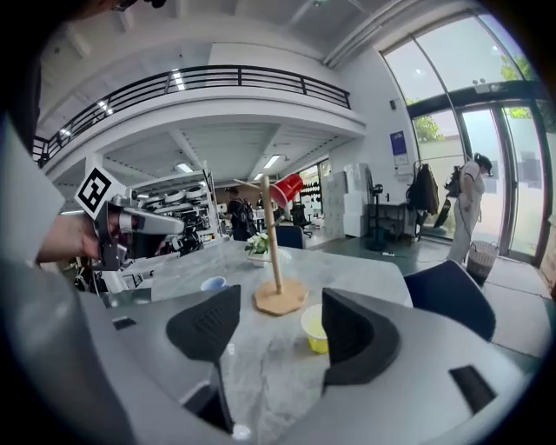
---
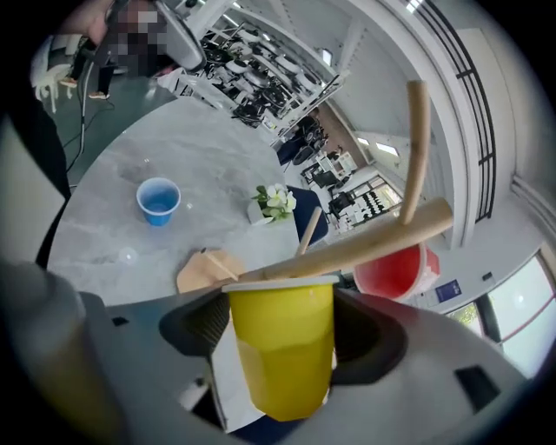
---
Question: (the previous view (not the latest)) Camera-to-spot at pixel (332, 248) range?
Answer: 2.55 metres

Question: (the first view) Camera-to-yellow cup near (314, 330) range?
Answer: 0.18 metres

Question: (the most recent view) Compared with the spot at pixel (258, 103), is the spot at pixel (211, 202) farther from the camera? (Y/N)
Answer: N

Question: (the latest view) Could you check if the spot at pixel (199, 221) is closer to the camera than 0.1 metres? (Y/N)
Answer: N

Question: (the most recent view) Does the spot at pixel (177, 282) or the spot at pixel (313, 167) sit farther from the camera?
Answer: the spot at pixel (313, 167)

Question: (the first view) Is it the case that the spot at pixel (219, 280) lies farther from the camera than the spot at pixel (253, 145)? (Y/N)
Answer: N

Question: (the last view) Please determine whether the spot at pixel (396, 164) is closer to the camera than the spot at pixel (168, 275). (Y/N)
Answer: N

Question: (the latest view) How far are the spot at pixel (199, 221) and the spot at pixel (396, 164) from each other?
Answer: 3.97 metres

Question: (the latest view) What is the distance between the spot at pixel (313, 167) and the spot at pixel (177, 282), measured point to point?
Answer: 4.53 metres

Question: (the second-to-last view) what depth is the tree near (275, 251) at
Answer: 0.33 metres

